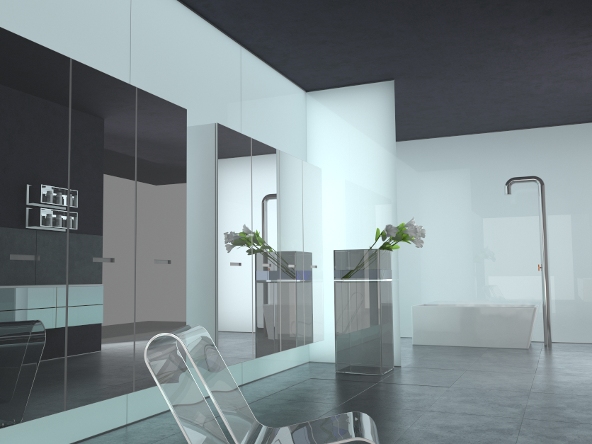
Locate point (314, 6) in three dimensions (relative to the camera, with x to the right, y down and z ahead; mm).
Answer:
(180, -2096, 6126)

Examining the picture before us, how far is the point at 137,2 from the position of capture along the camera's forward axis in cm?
532

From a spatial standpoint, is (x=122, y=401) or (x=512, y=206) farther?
(x=512, y=206)

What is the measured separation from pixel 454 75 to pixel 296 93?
2.10 metres

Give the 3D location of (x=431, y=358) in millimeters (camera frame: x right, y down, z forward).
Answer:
(1908, 1926, 8909)

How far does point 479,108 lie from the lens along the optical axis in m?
10.0

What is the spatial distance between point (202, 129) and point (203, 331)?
244cm

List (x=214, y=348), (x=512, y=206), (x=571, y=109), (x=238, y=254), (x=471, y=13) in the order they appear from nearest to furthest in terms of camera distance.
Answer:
1. (x=214, y=348)
2. (x=238, y=254)
3. (x=471, y=13)
4. (x=571, y=109)
5. (x=512, y=206)

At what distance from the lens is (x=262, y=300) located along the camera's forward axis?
21.0 feet

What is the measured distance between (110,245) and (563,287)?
8992mm

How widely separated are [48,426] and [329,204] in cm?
523

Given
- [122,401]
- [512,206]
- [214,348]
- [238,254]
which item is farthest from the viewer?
[512,206]

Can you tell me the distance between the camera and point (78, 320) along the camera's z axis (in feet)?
12.9

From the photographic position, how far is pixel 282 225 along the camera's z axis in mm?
6955

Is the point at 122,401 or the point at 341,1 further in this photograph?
the point at 341,1

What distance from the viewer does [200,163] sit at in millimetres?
5744

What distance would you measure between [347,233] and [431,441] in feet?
14.1

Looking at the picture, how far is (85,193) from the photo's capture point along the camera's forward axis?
4.03 m

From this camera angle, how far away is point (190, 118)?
238 inches

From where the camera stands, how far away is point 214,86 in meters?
6.48

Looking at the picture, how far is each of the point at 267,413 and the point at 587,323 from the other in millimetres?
7491

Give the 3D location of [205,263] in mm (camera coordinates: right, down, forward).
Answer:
(-823, 378, 5643)

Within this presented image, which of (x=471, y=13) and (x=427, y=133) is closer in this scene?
(x=471, y=13)
